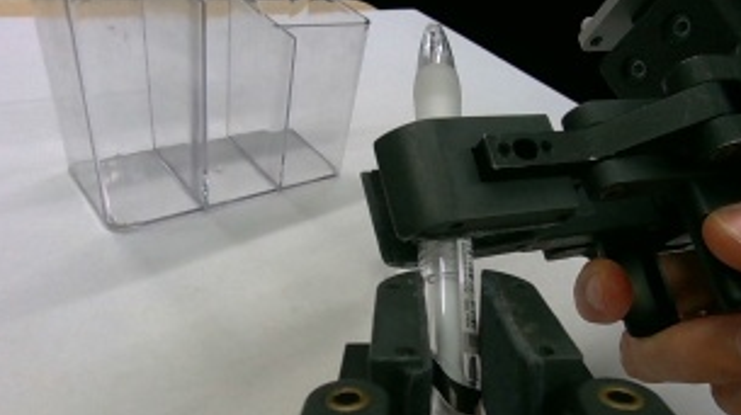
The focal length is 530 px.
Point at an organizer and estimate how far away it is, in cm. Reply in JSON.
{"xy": [202, 76], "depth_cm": 21.0}
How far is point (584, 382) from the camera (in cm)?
7.0
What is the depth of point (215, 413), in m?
0.180
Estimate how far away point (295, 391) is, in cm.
19.4
